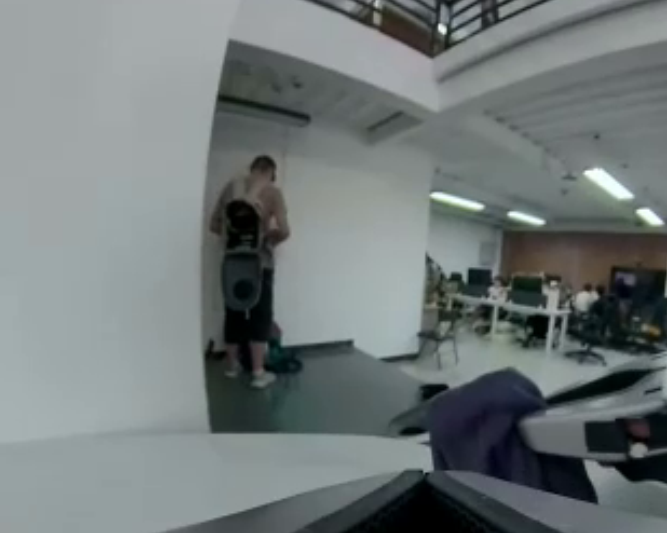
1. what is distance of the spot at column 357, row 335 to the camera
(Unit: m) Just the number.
3.86
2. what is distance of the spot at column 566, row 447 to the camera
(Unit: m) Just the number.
0.14
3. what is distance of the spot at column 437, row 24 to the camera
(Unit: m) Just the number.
2.74
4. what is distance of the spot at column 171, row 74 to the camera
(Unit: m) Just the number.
0.51
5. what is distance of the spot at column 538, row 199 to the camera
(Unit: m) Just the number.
4.91
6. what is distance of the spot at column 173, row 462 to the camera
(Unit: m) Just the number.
0.41
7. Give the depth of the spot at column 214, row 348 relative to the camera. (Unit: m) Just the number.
3.03
